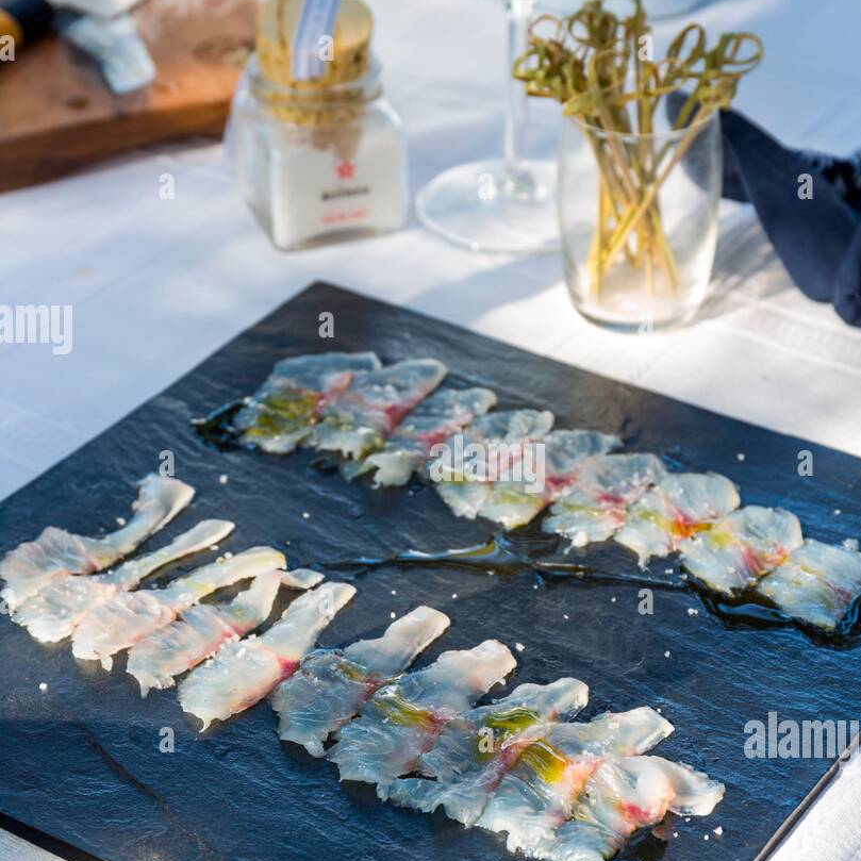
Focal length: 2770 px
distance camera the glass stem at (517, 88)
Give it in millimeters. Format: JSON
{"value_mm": 1057}
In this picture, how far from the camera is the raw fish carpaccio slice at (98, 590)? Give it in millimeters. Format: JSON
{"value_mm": 857}
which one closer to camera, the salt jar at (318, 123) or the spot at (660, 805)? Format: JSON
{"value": "spot at (660, 805)"}
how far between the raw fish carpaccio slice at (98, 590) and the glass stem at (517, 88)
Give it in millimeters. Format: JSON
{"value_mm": 303}
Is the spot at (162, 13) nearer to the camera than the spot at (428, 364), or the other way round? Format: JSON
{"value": "spot at (428, 364)"}
